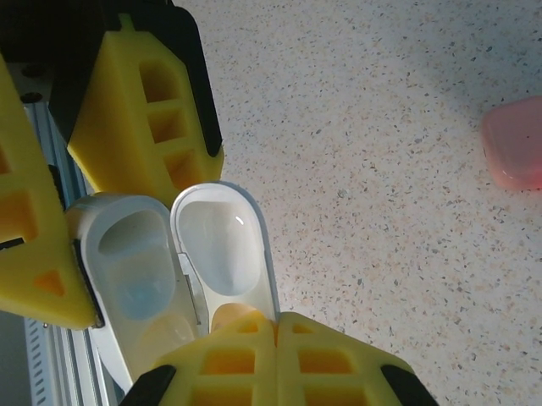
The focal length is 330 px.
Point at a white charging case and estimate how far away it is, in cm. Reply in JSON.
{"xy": [163, 268], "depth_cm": 8.3}
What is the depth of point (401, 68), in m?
0.277
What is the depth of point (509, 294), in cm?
20.7
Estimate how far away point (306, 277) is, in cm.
27.4
